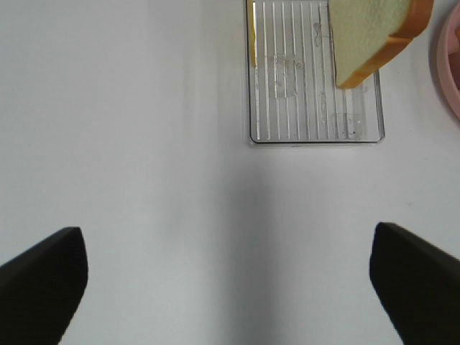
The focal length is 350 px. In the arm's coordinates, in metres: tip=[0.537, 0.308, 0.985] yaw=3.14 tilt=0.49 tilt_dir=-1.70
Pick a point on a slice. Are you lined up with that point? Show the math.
Slice: at (372, 30)
Spot straight below the gripper: (206, 215)
Gap right in the image ≈ 0.146 m
Gap up in the image ≈ 0.172 m
Image right, in the arm's axes = (cos(yaw), sin(yaw)) = (cos(3.14), sin(3.14)) = (-1.000, 0.002)
Image up, in the arm's axes = (-sin(yaw), cos(yaw)) = (-0.002, -1.000)
Move = gap right × image right + gap up × image up = 0.146 × (-1.000, 0.002) + 0.172 × (-0.002, -1.000) = (-0.146, -0.172) m
Target = tip + move = (0.537, 0.308) + (-0.146, -0.172) = (0.391, 0.136) m
Distance to move = √((-0.146)² + (-0.172)²) = 0.226 m
Lined up (within 0.02 m)? 0.226 ≥ 0.02, so no
